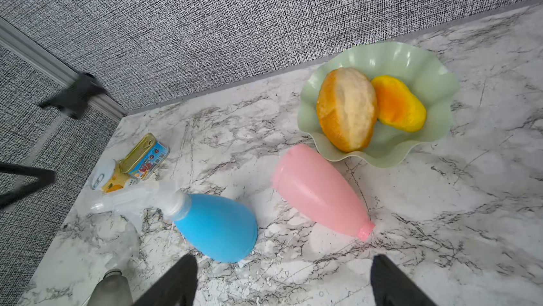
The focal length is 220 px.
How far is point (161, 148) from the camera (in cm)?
53.8
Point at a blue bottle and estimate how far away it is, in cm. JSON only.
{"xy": [217, 226], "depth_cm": 28.7}
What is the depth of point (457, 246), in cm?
25.7
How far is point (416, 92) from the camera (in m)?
0.34
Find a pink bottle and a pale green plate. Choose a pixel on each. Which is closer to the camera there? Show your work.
Pink bottle: pixel (311, 185), depth ≈ 28.5 cm
Pale green plate: pixel (399, 60), depth ≈ 36.1 cm
Depths: 28.5 < 36.1
Closer to the camera: pink bottle
